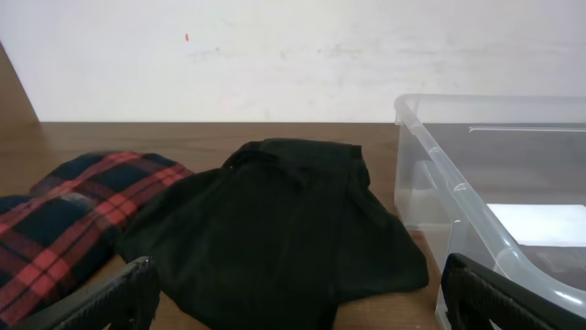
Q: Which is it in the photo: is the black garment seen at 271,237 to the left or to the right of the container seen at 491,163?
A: left
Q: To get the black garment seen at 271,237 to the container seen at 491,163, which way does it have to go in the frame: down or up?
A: up
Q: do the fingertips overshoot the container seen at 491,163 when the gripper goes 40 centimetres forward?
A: yep
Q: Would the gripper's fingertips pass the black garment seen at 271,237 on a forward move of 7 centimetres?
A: nope
